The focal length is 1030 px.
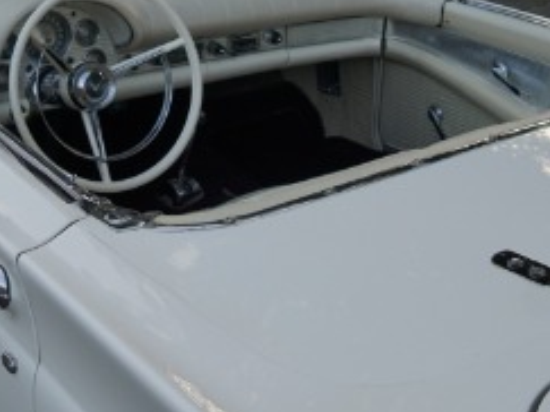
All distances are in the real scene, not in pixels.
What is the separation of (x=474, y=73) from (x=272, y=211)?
1329mm

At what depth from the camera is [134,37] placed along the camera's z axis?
2.59 meters

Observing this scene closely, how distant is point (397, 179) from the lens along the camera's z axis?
1855 mm

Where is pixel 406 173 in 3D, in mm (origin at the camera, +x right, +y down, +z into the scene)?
(240, -60, 1888)

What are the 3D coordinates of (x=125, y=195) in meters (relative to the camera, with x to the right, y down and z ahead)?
(-0.39, -0.03, 2.64)

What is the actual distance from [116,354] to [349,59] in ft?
6.22

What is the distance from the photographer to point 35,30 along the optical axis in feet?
7.99

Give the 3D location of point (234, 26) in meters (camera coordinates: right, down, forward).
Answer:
(-0.11, -0.50, 2.85)

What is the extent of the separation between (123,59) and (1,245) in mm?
1002

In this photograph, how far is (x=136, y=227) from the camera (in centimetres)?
168

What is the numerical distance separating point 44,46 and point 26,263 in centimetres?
93

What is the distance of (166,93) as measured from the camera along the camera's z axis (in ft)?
8.32

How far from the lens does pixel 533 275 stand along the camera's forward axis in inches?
62.0

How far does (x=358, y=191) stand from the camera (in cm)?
181

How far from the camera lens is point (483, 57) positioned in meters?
2.87

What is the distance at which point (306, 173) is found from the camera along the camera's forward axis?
301 centimetres

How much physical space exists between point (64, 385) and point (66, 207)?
1.05ft
